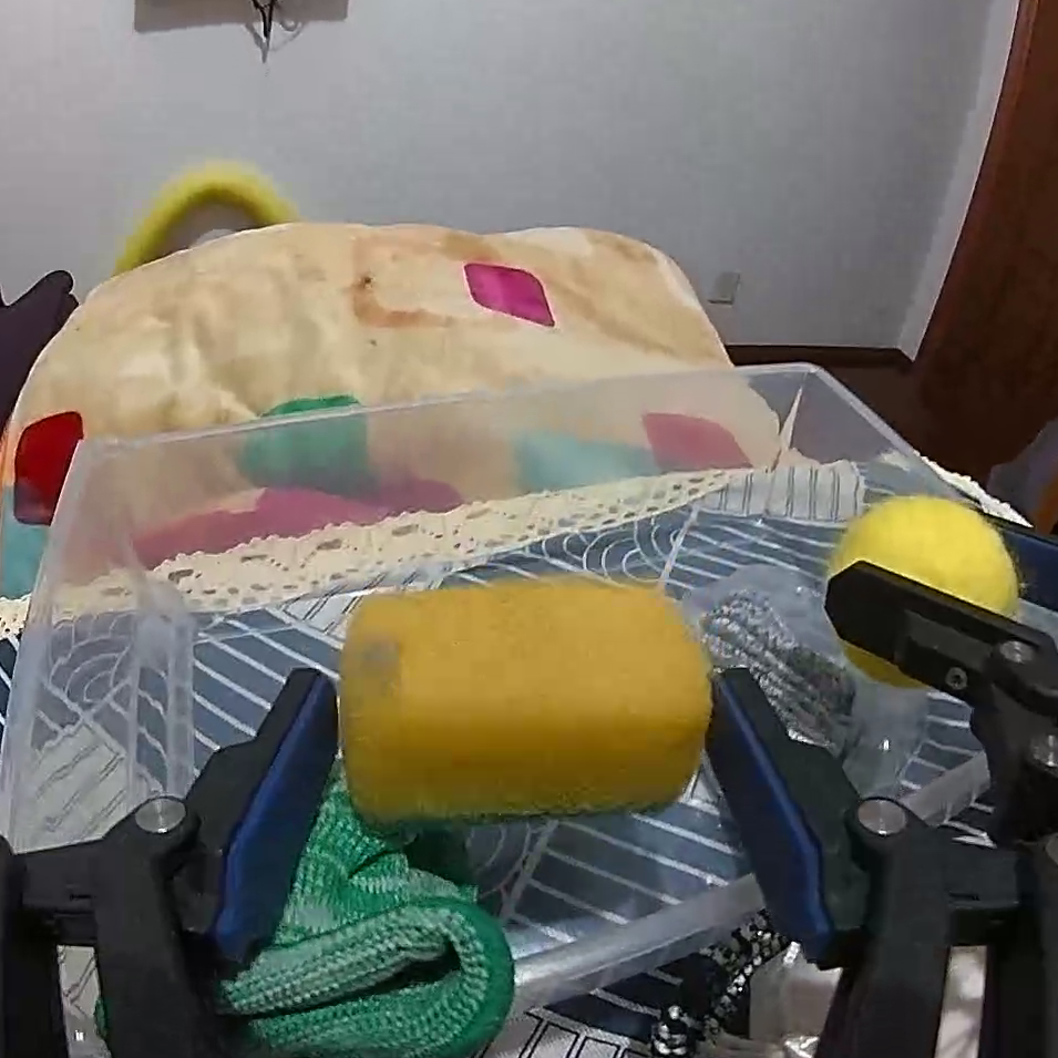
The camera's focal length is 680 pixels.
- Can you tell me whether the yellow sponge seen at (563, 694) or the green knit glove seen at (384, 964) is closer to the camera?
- the green knit glove
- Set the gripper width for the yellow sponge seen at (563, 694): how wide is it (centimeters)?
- 3.9 centimeters
